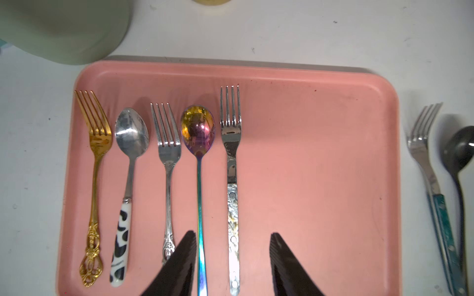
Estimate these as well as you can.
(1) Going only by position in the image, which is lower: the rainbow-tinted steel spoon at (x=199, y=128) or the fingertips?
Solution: the fingertips
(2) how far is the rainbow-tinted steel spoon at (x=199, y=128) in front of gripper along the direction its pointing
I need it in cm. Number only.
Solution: 10.9
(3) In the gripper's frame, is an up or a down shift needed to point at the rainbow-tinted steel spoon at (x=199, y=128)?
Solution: up
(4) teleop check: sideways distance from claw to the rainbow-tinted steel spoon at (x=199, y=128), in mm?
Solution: left 39
